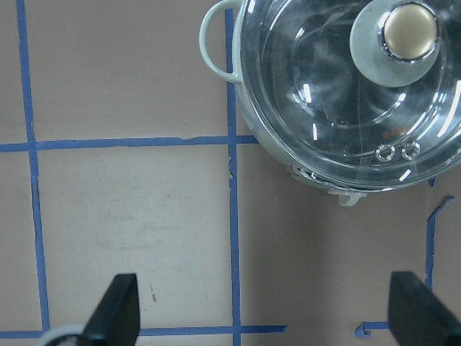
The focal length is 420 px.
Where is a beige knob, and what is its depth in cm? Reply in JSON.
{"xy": [410, 26], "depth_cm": 28.9}
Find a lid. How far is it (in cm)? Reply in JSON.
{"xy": [377, 72], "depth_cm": 31.2}
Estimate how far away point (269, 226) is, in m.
0.503
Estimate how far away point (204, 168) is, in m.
0.496
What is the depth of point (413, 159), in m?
0.363
